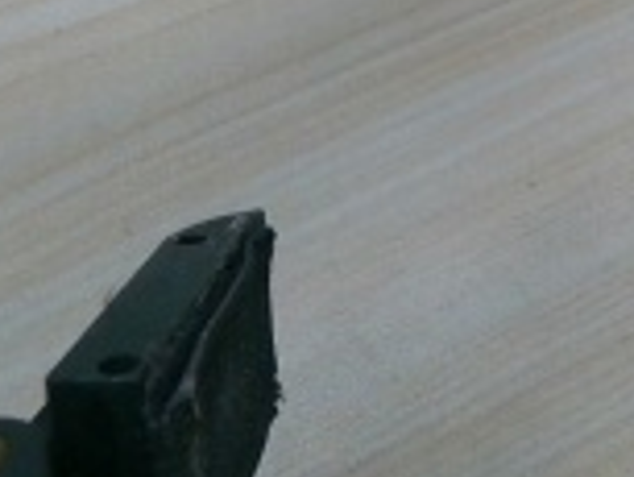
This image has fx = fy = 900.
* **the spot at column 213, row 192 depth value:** 17.4 cm
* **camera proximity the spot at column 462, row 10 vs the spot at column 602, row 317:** the spot at column 602, row 317
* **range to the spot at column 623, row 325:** 16.0 cm
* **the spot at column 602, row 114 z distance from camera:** 17.6 cm
